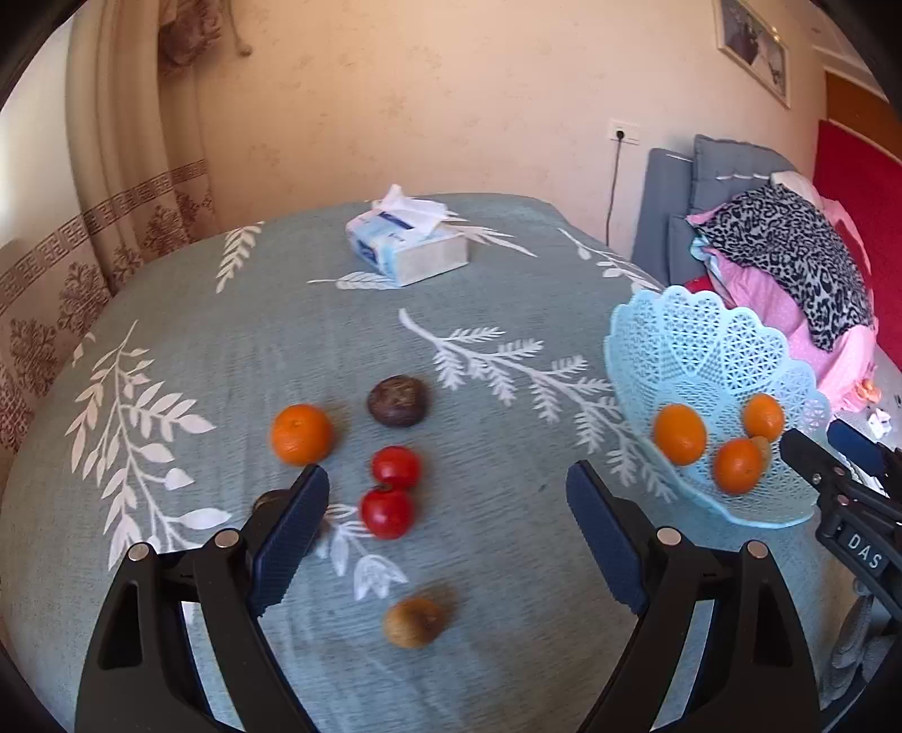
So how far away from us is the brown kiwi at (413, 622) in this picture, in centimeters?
~12.4 centimeters
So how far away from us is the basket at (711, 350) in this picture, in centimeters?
~25.1 centimeters
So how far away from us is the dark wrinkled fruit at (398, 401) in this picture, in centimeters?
~22.1 centimeters
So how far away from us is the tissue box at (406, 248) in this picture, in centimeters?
~33.2 centimeters
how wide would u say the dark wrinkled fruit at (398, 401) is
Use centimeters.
~4.3 centimeters
